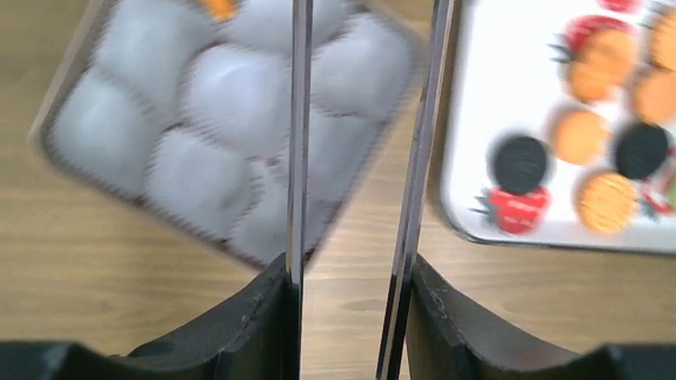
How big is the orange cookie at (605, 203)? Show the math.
Actual size ~ 4.8 cm
Edges: (593, 230), (620, 175)
Apparent size = sqrt((620 - 593)**2 + (230 - 175)**2) = 61 px
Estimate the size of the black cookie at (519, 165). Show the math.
Actual size ~ 4.5 cm
Edges: (519, 135), (519, 194)
Apparent size = 194 - 135 = 59 px
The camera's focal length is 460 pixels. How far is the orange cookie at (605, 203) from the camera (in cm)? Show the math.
Depth = focal length * actual size / apparent size = 460 * 4.8 / 61 = 36.2 cm
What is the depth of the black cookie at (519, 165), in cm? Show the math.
Depth = focal length * actual size / apparent size = 460 * 4.5 / 59 = 35.1 cm
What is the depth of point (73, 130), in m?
0.29
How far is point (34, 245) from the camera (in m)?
0.33
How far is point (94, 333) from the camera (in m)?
0.35
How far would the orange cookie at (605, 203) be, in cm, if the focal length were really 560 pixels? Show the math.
Depth = focal length * actual size / apparent size = 560 * 4.8 / 61 = 44.1 cm
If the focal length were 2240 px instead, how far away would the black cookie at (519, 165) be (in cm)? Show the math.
Depth = focal length * actual size / apparent size = 2240 * 4.5 / 59 = 170.8 cm
